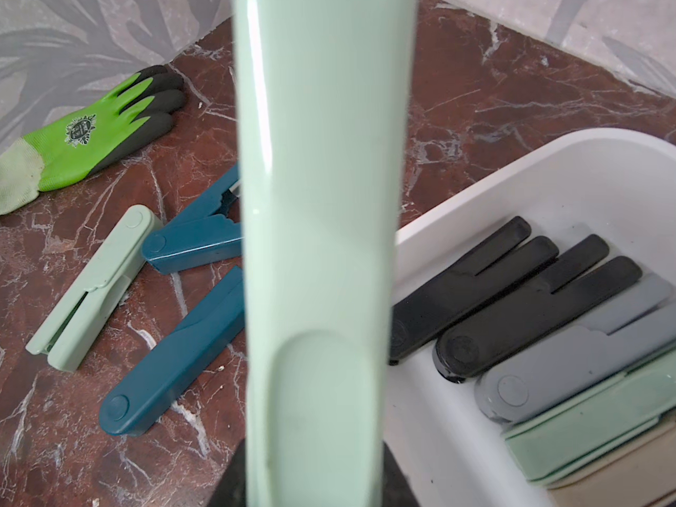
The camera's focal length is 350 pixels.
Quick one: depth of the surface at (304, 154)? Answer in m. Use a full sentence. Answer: The distance from the camera to the surface at (304, 154) is 0.047 m.
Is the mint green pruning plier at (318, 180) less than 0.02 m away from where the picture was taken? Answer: no
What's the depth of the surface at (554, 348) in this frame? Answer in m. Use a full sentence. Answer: The surface at (554, 348) appears at a camera distance of 0.231 m.
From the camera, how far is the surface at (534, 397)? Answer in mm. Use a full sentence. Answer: The surface at (534, 397) has a depth from the camera of 220 mm.
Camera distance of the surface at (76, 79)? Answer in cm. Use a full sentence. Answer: From the lens, the surface at (76, 79) is about 44.3 cm away.
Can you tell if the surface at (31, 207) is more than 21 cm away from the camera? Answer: yes
